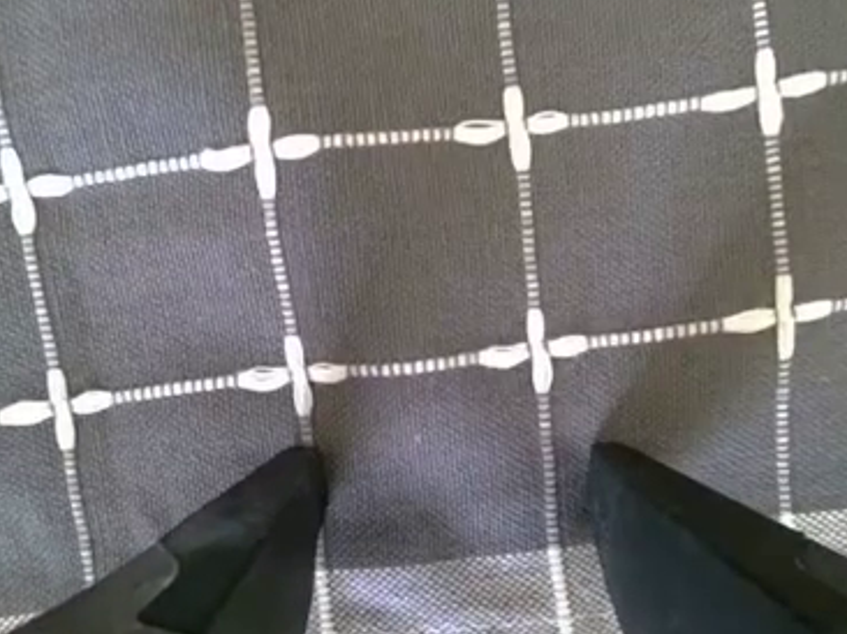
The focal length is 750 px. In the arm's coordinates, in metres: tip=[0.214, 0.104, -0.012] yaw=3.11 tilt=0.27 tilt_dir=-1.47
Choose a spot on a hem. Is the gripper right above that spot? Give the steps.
Hem: at (433, 598)
Where the gripper would land: (455, 490)
Offset right in the picture ≈ -0.003 m
Offset up in the picture ≈ -0.015 m
Picture right, in the arm's axes = (cos(yaw), sin(yaw)) = (cos(3.11), sin(3.11)) = (-1.000, 0.032)
Picture up, in the arm's axes = (-sin(yaw), cos(yaw)) = (-0.032, -1.000)
Move = offset right × picture right + offset up × picture up = -0.003 × (-1.000, 0.032) + (-0.015) × (-0.032, -1.000) = (0.003, 0.015) m
Target = tip + move = (0.214, 0.104) + (0.003, 0.015) = (0.217, 0.119) m
Length of the move = √(0.003² + 0.015²) = 0.015 m
Lined up (within 0.02 m)? 0.015 < 0.02, so yes
